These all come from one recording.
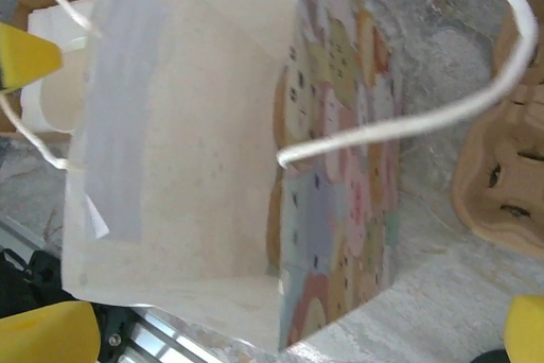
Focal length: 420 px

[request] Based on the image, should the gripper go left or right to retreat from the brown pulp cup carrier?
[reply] left
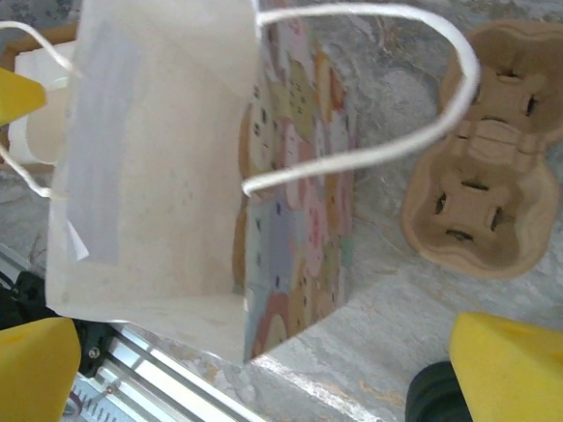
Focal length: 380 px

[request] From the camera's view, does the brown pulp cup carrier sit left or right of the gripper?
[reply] right
